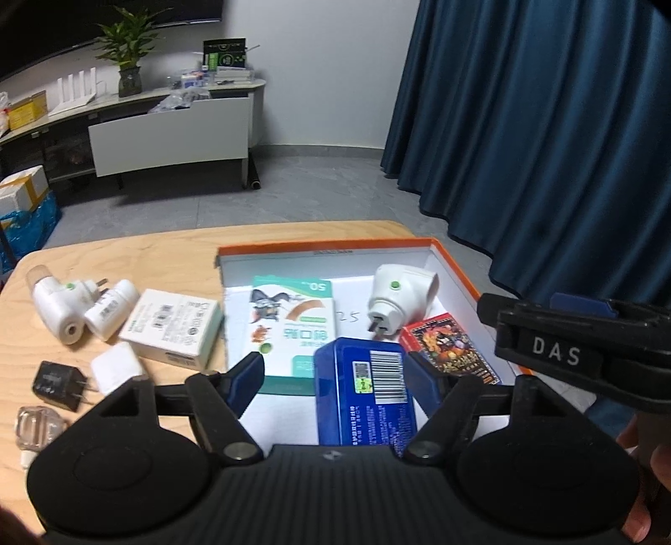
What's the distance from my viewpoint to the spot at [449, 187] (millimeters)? It's about 1201mm away.
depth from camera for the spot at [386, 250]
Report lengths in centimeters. 32.1cm.
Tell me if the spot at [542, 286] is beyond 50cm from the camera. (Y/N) Y
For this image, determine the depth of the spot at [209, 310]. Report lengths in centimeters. Estimated at 24.1cm.
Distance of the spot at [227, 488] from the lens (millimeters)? Roughly 46mm from the viewpoint.
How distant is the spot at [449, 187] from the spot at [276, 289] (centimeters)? Roughly 115.3cm in a straight line.
